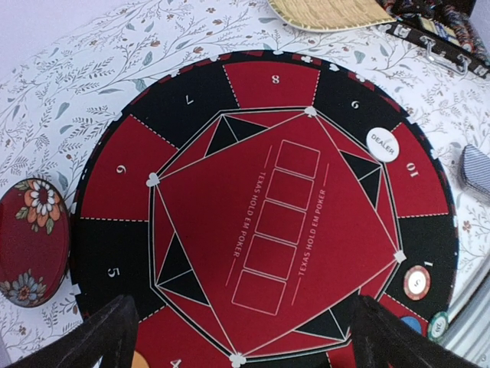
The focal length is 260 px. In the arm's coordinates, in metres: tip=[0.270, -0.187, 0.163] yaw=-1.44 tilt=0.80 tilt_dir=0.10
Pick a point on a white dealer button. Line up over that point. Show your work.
White dealer button: pixel (381, 143)
Where the gripper would land: (239, 288)
Gap right in the picture ≈ 0.176 m
Gap up in the picture ≈ 0.160 m
Picture right, in the arm's axes = (cos(yaw), sin(yaw)) = (cos(-1.44), sin(-1.44)) = (0.130, -0.991)
Picture up, in the arm's axes = (-sin(yaw), cos(yaw)) = (0.991, 0.130)
Move = gap right × picture right + gap up × picture up = 0.176 × (0.130, -0.991) + 0.160 × (0.991, 0.130) = (0.181, -0.154) m
New position = tip + move = (0.270, -0.187) + (0.181, -0.154) = (0.451, -0.341) m
Distance to move = √(0.181² + (-0.154)²) = 0.238 m
Lined up to begin with (within 0.02 m)? 0.238 ≥ 0.02, so no
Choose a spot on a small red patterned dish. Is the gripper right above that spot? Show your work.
Small red patterned dish: pixel (31, 241)
Where the gripper would land: (239, 288)
Gap right in the picture ≈ -0.256 m
Gap up in the picture ≈ 0.029 m
Picture right, in the arm's axes = (cos(yaw), sin(yaw)) = (cos(-1.44), sin(-1.44)) = (0.130, -0.991)
Picture up, in the arm's axes = (-sin(yaw), cos(yaw)) = (0.991, 0.130)
Move = gap right × picture right + gap up × picture up = -0.256 × (0.130, -0.991) + 0.029 × (0.991, 0.130) = (-0.005, 0.257) m
New position = tip + move = (0.270, -0.187) + (-0.005, 0.257) = (0.265, 0.070) m
Distance to move = √((-0.005)² + 0.257²) = 0.257 m
Lined up (within 0.02 m)? 0.257 ≥ 0.02, so no
